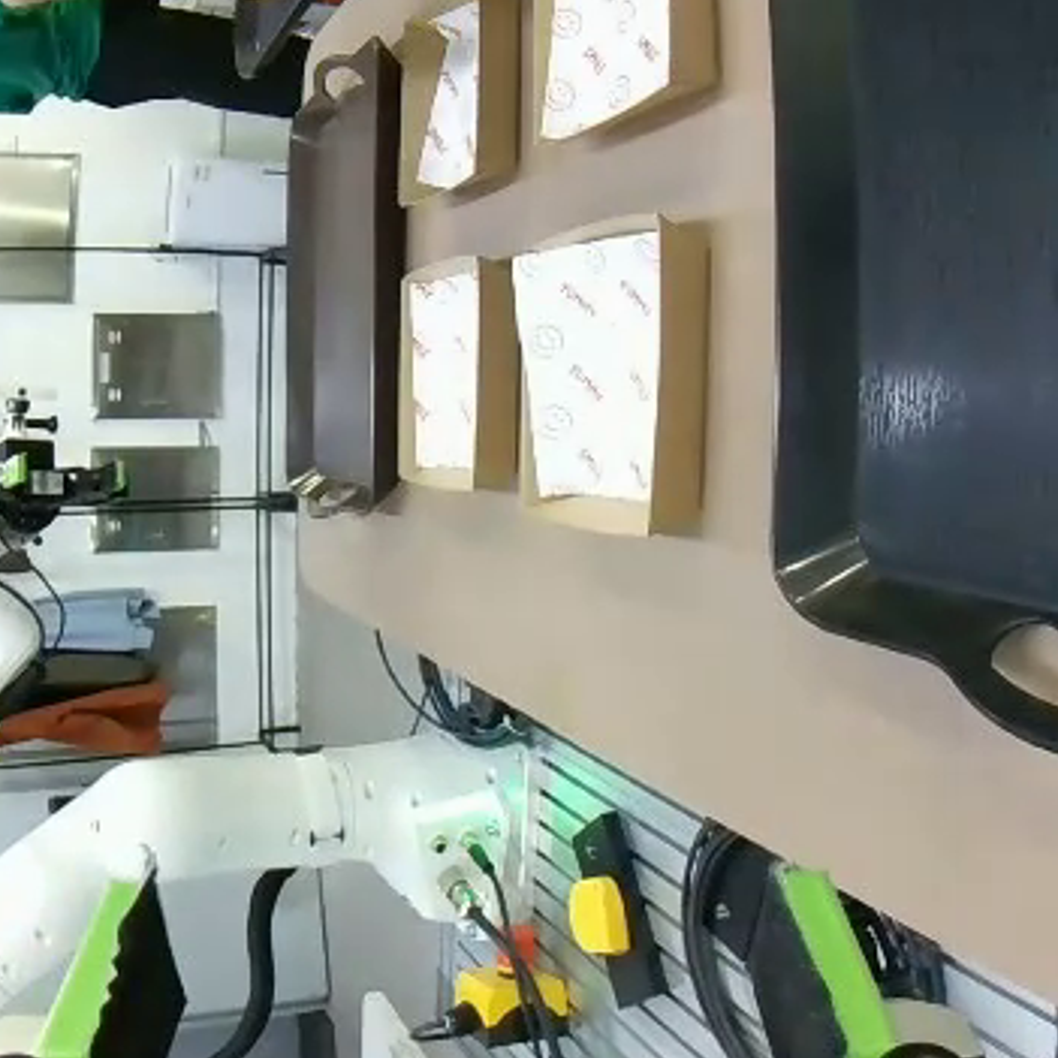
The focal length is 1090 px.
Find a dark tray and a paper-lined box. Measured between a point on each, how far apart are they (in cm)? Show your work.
Dark tray: at (327, 191), depth ≈ 97.8 cm
Paper-lined box: at (613, 296), depth ≈ 50.4 cm
Difference across the image ≈ 30.7 cm
Depth difference = 97.8 − 50.4 = 47.4 cm
Straight-line distance = √(difference across the image² + depth difference²) = √(30.7² + 47.4²) = 56.5 cm
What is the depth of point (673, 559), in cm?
50.3
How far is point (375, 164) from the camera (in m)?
0.802
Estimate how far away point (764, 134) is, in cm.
41.7
